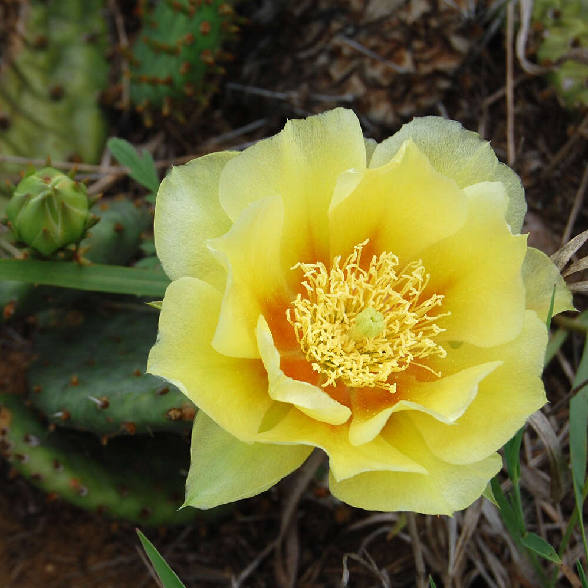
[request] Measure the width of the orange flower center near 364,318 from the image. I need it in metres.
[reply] Approximately 0.035 metres
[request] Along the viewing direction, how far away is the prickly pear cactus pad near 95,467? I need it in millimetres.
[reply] Approximately 276 millimetres
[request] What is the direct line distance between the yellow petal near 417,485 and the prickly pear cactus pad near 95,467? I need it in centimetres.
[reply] Approximately 9.7 centimetres
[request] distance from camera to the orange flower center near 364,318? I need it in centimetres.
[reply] Approximately 22.8 centimetres
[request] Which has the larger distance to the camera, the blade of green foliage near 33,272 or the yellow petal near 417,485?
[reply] The blade of green foliage
